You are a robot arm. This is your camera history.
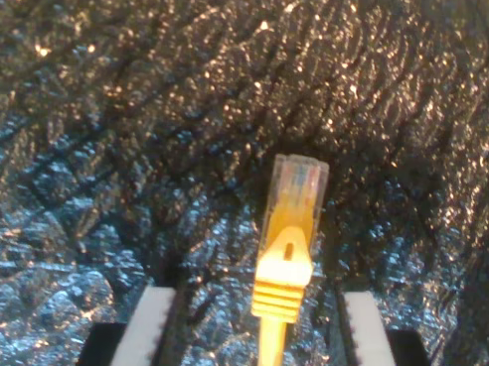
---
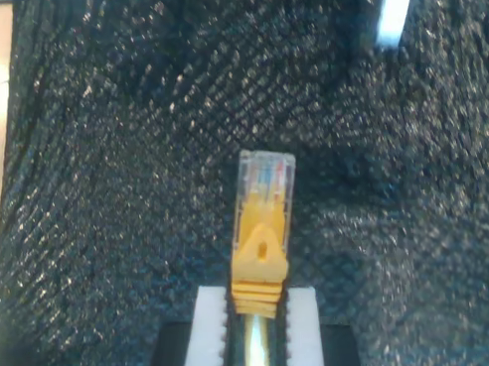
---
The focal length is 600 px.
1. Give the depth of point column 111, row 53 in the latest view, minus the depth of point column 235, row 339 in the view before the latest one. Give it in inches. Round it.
11
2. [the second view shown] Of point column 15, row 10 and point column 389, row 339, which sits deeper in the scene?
point column 15, row 10
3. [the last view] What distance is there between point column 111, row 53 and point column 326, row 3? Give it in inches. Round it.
6
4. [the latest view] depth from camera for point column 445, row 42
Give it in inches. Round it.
15
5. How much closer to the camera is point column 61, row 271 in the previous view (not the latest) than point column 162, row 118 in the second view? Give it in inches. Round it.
11
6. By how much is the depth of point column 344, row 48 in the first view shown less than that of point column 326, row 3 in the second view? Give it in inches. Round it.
10
